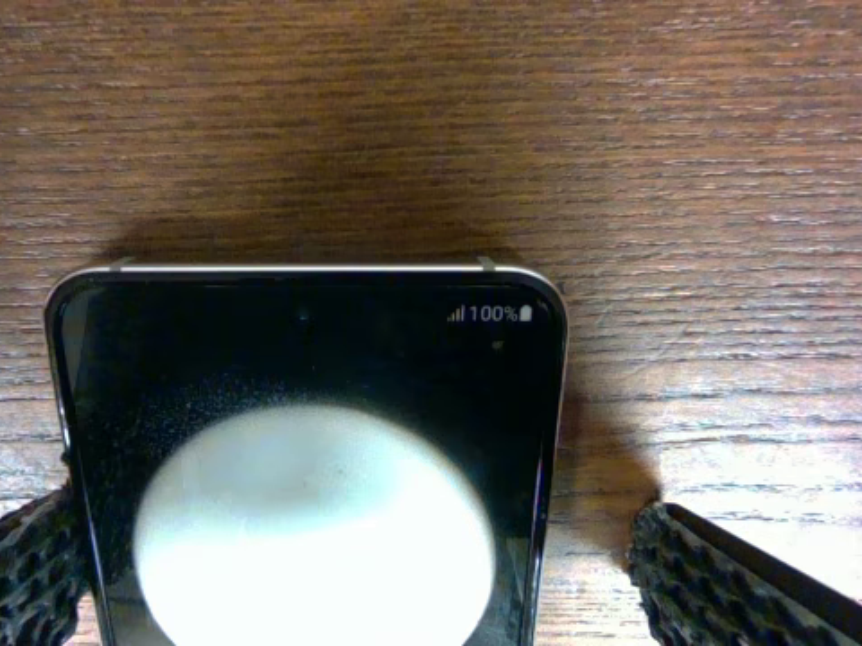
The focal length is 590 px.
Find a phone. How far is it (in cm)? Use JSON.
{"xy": [309, 406], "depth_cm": 8.1}
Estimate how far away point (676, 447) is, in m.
0.093
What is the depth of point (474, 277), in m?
0.077
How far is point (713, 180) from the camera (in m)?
0.082
